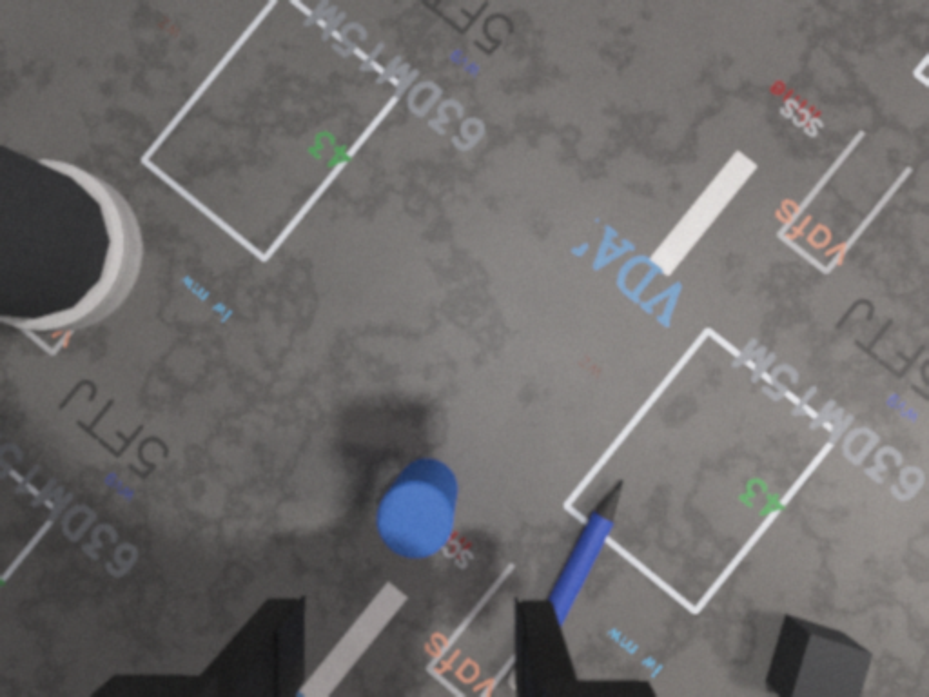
fingers -> the block at [817, 661]: lateral, vertical, depth? Answer: It needs 18.5 cm to the right, 7.1 cm down and 13.1 cm forward.
From the wrist camera view, is the marker at [581, 559] on the gripper's left side? Return a boolean. Answer: False
To have my jaws aim straight at the cylinder at [418, 509], which way in my camera view: up or down? Answer: Up, in the camera frame.
How far ahead of your fingertips is the marker at [581, 559], counting only the way the gripper faces? Answer: Still 14.3 cm.
How far sideways must you move the gripper to be aligned with pixel [209, 334]? Answer: From here, 12.9 cm to the left.
Report fingertip-to-pixel [75, 458] range. Answer: About 25.7 cm straight-line.
